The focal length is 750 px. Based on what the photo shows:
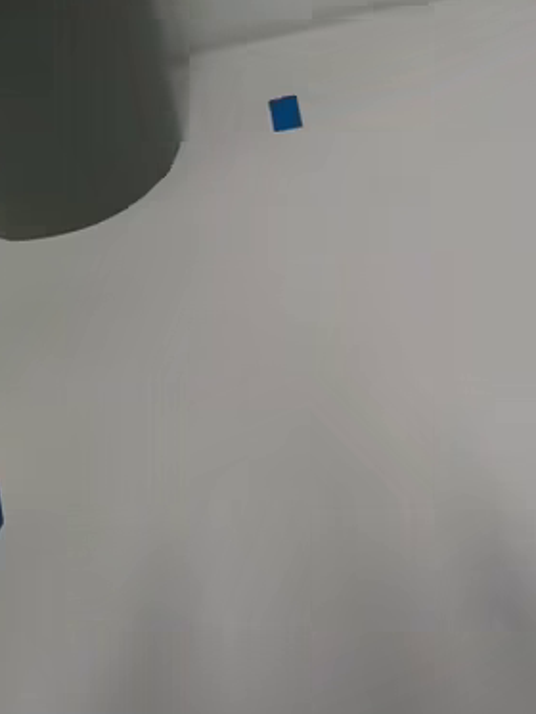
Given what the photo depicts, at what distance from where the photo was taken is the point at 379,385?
0.344 meters

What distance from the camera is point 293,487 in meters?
0.321

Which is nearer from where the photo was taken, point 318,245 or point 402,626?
point 402,626

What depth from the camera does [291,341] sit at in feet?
1.205

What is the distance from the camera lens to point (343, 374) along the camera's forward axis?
1.154 ft

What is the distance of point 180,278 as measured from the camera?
1.331ft

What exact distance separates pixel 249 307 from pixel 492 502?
0.500ft

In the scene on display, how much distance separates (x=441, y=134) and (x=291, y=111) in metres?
0.101

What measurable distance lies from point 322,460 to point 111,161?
0.212 metres

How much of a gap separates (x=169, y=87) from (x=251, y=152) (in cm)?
6.5

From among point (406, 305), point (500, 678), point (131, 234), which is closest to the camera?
point (500, 678)

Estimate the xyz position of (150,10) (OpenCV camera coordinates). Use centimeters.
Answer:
(-6.6, -19.2, 39.7)

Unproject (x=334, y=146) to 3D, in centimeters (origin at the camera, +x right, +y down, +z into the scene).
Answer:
(4.1, -13.1, 45.4)

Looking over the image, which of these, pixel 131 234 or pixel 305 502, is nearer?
pixel 305 502

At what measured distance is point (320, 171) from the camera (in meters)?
0.442

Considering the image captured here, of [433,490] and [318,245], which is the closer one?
[433,490]

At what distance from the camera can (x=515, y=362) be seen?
0.341 m

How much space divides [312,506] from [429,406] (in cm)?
6.8

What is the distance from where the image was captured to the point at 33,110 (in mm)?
371

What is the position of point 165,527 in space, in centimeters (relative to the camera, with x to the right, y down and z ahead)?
(-4.2, 6.9, 32.0)

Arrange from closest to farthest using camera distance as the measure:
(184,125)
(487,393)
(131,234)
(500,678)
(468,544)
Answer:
(500,678) < (468,544) < (487,393) < (131,234) < (184,125)

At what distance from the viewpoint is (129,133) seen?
1.365 ft

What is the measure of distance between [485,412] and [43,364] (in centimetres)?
21.6
